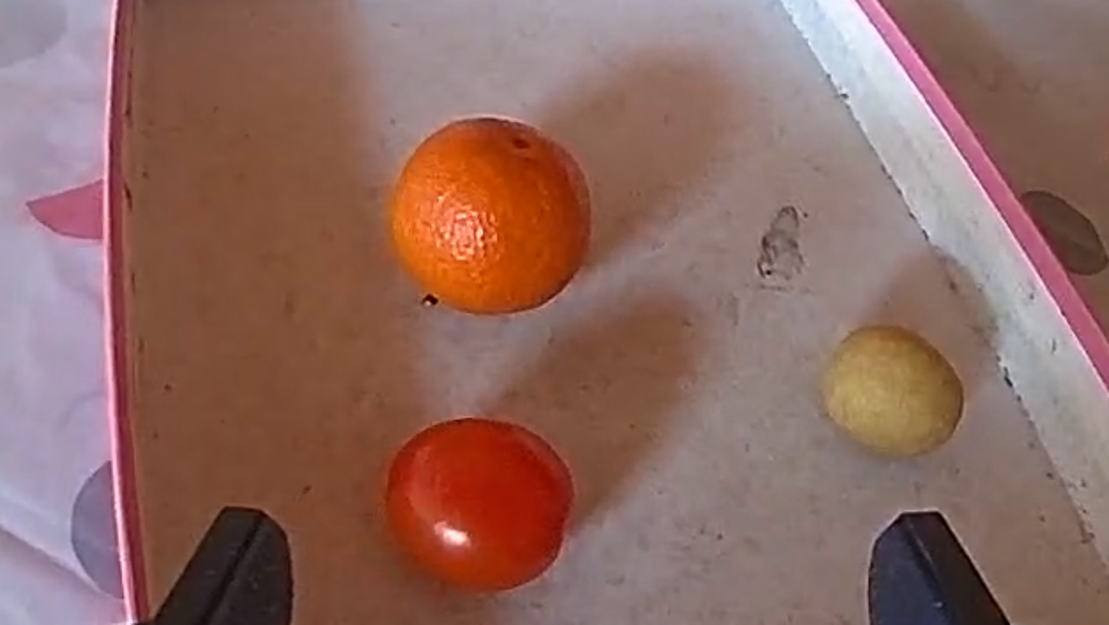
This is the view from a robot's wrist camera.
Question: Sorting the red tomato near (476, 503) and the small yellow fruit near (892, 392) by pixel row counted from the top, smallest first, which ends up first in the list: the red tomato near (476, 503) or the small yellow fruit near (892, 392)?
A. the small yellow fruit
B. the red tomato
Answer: A

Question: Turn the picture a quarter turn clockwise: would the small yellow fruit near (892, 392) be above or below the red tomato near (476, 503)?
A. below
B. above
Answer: A

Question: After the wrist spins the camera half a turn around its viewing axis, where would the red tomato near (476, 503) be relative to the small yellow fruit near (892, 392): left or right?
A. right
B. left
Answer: A

